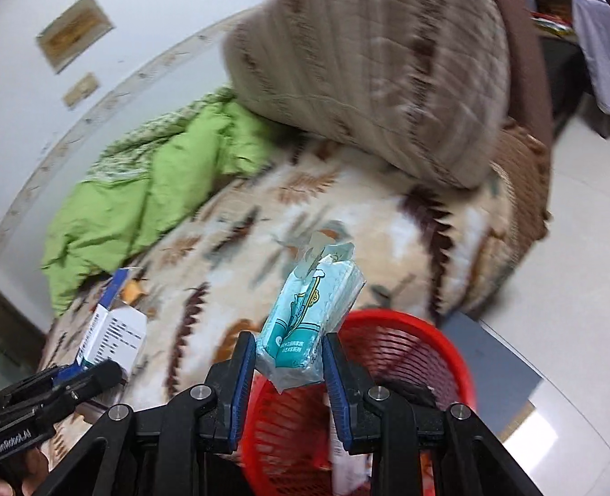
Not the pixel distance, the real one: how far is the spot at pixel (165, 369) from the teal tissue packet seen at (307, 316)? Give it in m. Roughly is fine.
0.32m
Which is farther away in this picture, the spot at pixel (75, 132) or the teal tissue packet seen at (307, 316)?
the spot at pixel (75, 132)
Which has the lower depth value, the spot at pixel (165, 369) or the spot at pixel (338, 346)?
the spot at pixel (338, 346)
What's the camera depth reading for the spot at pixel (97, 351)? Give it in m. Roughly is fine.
0.13m
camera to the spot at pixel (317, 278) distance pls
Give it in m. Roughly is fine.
0.14m
